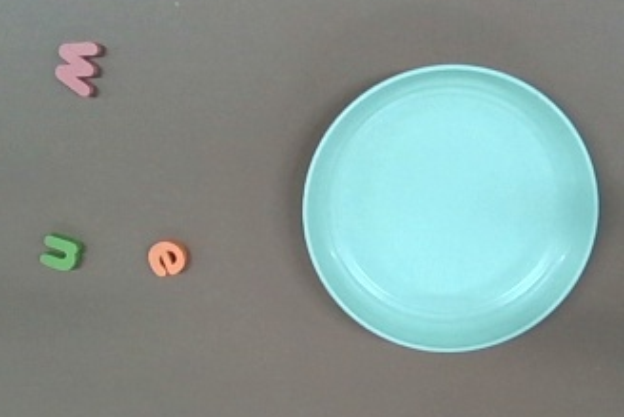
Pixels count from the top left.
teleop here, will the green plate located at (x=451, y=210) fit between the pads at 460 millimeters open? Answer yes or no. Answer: yes
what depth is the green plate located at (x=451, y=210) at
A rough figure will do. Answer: 0.52 meters
